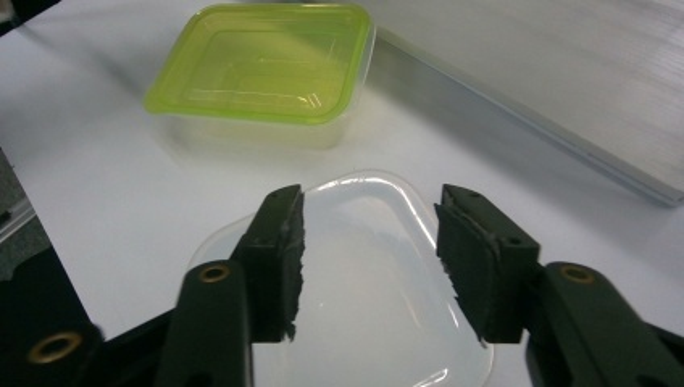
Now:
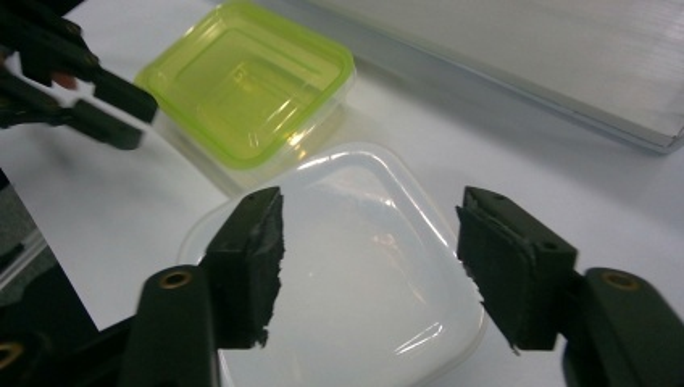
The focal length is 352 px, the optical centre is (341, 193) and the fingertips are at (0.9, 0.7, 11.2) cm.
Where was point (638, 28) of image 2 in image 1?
[659, 76]
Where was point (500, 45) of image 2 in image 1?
[521, 78]
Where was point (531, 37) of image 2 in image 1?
[552, 73]
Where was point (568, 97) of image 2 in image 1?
[585, 140]
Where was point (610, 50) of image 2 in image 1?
[630, 96]
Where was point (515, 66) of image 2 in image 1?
[534, 102]
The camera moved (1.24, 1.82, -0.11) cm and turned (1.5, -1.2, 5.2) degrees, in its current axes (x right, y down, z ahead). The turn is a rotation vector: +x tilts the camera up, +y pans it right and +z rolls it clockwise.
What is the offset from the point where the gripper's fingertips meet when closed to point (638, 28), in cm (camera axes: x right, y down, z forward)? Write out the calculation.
Match in image 1: (659, 76)
Lens distortion: small
Corrected for the turn = (659, 76) rotated by (-1.5, 1.2, -5.2) degrees = (658, 55)
Shift in y = 55 - 28 = 27 px
Pixels from centre = 55 - 193 = -138 px
Depth = (focal length × move down - pixels from centre × move ahead) / shift = (352 × 1.82 - (-138) × (-0.11)) / 27 = (640.64 - 15.18) / 27 = 625.46 / 27 = 23.2 cm
Right of the camera ≈ 19.7 cm
Down from the camera ≈ -11.0 cm
From the fingertips = (right, down, depth) - fingertips = (19.7, -11.0, 23.2) - (0.9, 0.7, 11.2) = (18.8, -11.7, 12.0) cm
Between the fingers? no
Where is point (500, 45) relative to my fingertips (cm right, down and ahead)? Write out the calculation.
Match in image 1: (521, 78)
Lens distortion: small
Corrected for the turn = (521, 78) rotated by (-1.5, 1.2, -5.2) degrees = (518, 71)
Shift in y = 71 - 45 = 26 px
Pixels from centre = 71 - 193 = -122 px
Depth = (focal length × move down - pixels from centre × move ahead) / shift = (352 × 1.82 - (-122) × (-0.11)) / 26 = (640.64 - 13.42) / 26 = 627.22 / 26 = 24.1 cm
Right of the camera ≈ 11.1 cm
Down from the camera ≈ -10.2 cm
From the fingertips = (right, down, depth) - fingertips = (11.1, -10.2, 24.1) - (0.9, 0.7, 11.2) = (10.2, -10.9, 12.9) cm
Between the fingers? no
